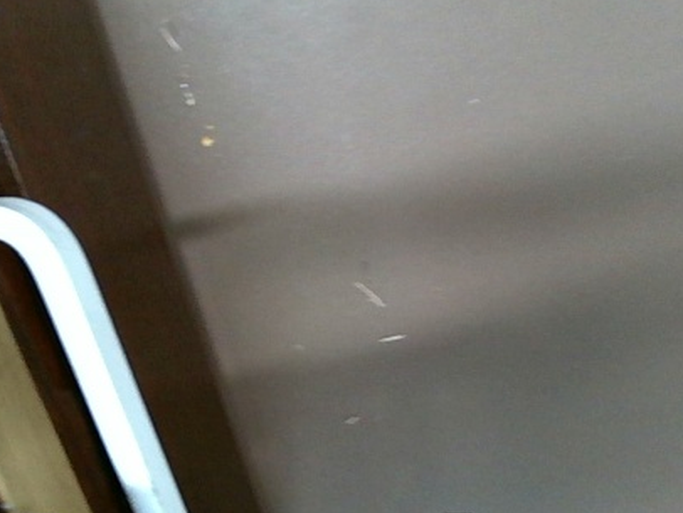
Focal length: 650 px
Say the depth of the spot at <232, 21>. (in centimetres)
27.2 centimetres

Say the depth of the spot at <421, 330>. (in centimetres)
30.5 centimetres

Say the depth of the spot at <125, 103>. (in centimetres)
28.2 centimetres

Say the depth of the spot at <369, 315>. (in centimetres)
30.4 centimetres

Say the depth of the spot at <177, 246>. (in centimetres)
29.8 centimetres

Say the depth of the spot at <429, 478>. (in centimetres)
32.5 centimetres

